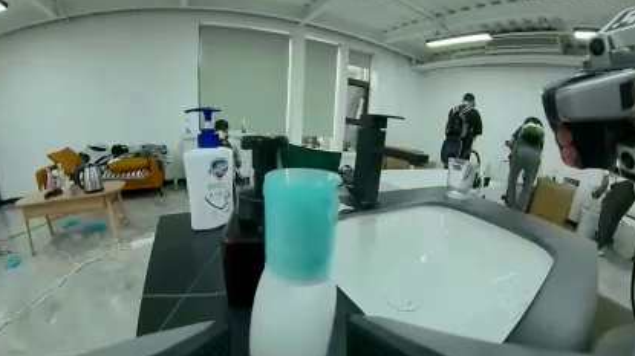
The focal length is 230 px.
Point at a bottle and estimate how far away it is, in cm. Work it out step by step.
Location: (207, 164)
Edges: (186, 170), (232, 165)
Size in the image = √((232 − 186)² + (170 − 165)²) = 46 px
Actual size ≈ 6.5 cm
Depth = focal length × actual size / size in the image = 230 × 6.5 / 46 = 32.5 cm
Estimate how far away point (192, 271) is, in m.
0.24
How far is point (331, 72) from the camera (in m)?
4.13
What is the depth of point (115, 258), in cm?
151.5
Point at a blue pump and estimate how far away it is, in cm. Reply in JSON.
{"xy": [207, 133], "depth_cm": 30.5}
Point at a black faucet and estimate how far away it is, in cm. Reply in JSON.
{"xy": [371, 144], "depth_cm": 43.2}
